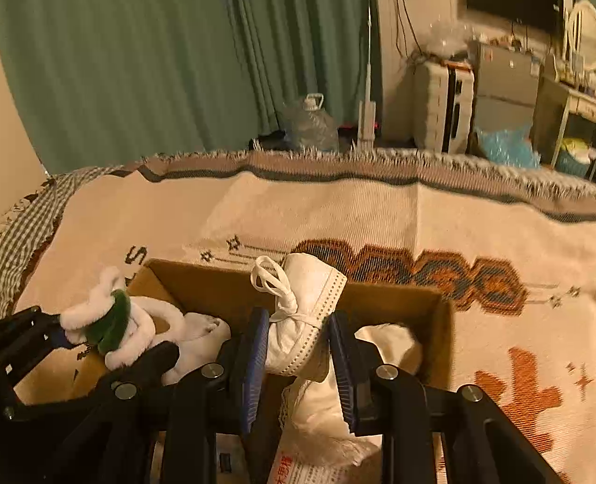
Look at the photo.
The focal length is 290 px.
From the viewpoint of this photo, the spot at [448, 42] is 108.0 cm away.
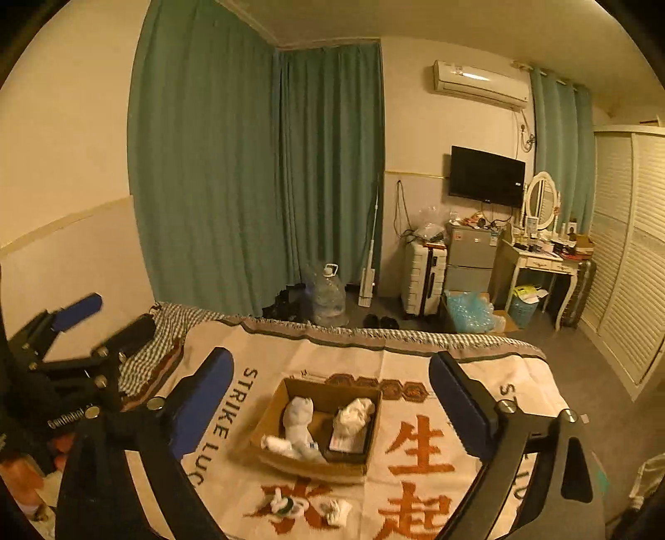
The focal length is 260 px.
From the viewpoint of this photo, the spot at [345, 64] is 166.7 cm away.
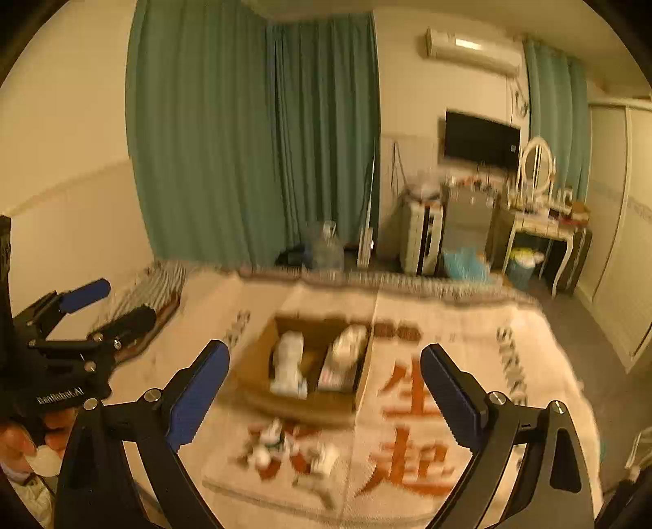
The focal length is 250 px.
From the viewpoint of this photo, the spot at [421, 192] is 171.3 cm away.
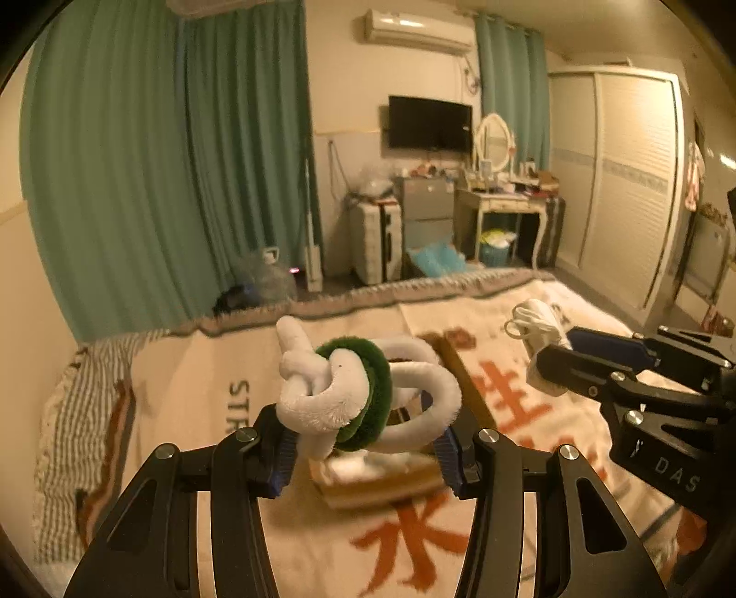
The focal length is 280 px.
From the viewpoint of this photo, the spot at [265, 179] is 182.5 cm away.
